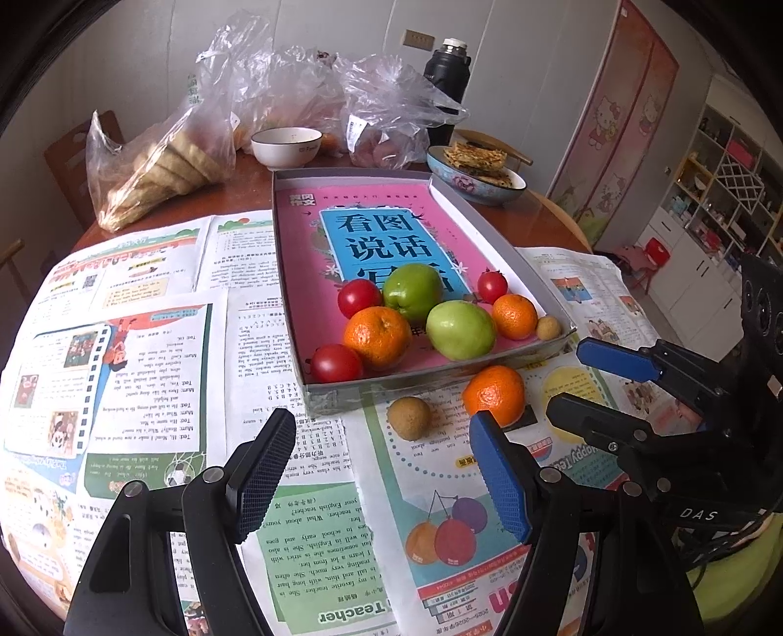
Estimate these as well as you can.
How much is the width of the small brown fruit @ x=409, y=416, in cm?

Something like 2.5 cm.

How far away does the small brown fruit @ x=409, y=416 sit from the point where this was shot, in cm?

It's 17.1 cm away.

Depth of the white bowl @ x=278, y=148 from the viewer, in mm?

354 mm.

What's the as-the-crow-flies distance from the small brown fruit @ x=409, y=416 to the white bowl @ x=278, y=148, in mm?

Just about 399 mm.

